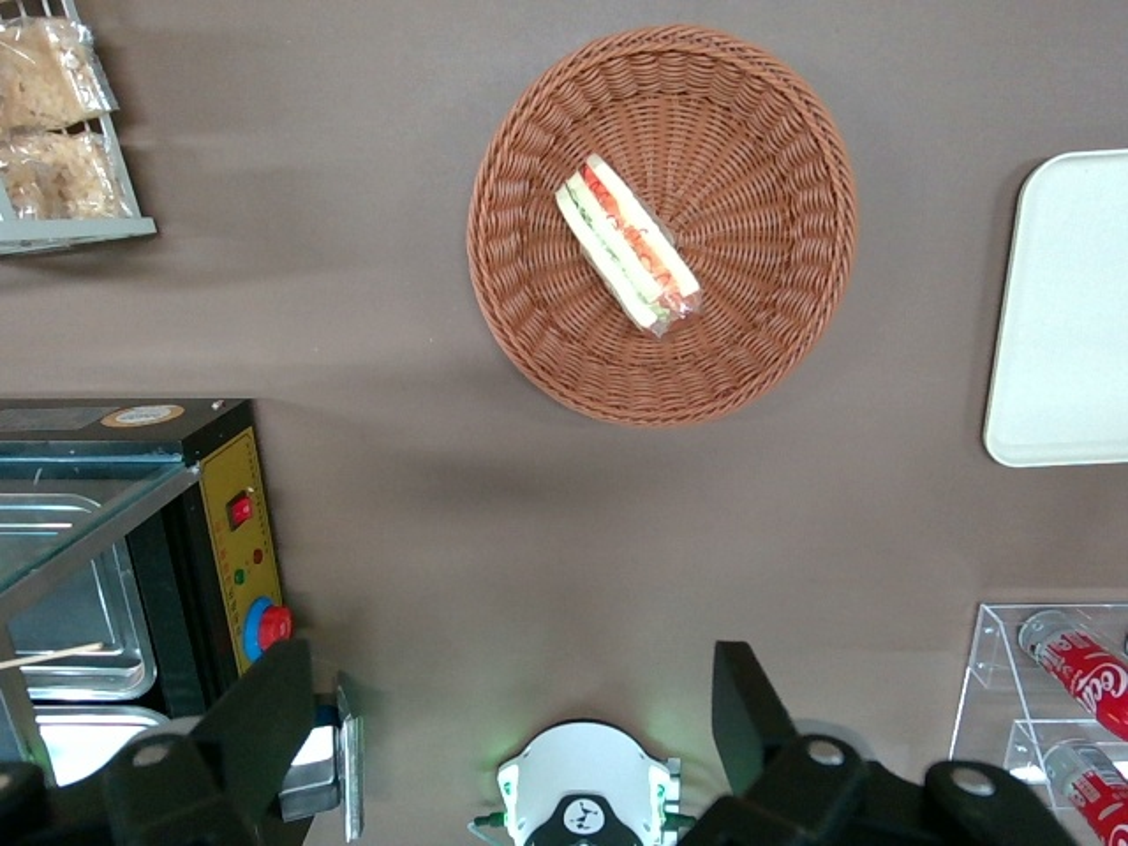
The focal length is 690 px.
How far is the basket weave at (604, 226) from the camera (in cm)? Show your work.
True span ≈ 28.7 cm
Edges: (469, 226), (853, 226)
Span in pixels = 853 - 469 = 384 px
Depth = focal length * true span / span in pixels = 690 * 28.7 / 384 = 51.6 cm
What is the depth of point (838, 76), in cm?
52.5
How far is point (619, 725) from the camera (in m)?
0.743
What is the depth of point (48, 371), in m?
0.621
